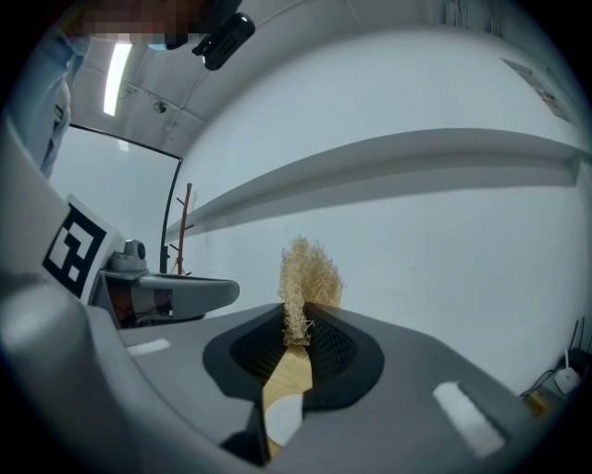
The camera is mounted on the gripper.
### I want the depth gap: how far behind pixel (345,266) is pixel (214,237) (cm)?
Looks like 53.5cm.

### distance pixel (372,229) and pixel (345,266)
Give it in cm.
I get 16.7cm.

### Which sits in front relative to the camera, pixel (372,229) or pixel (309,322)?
I'd say pixel (309,322).

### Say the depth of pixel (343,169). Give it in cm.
Roughly 53.7cm from the viewpoint.

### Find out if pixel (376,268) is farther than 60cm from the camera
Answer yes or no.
no

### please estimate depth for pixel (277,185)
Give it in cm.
Approximately 68.2cm.

